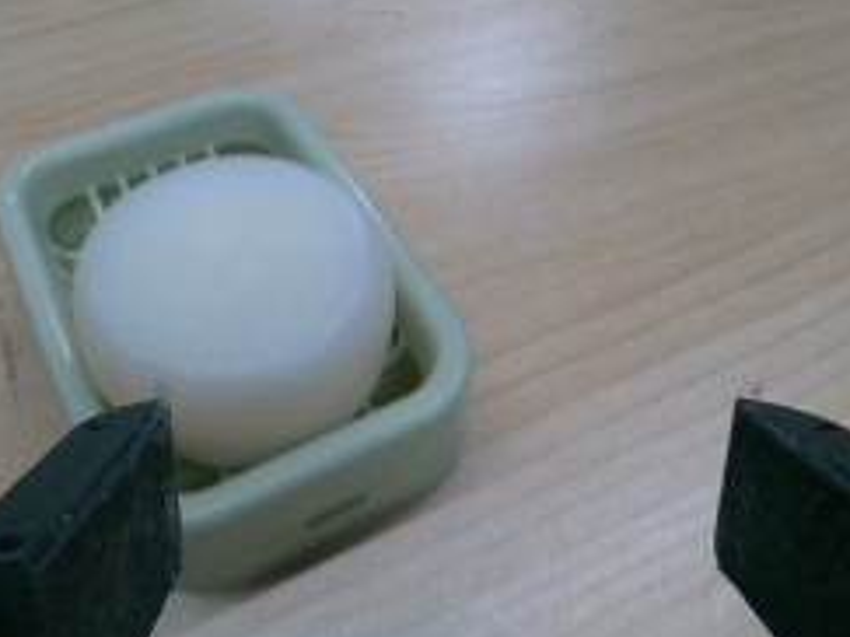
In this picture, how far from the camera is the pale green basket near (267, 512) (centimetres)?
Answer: Roughly 15 centimetres.
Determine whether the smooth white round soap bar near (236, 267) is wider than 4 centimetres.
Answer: Yes.
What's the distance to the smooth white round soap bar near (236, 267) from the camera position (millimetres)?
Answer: Roughly 150 millimetres.
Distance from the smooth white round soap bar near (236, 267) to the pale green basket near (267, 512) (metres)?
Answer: Roughly 0.05 metres.
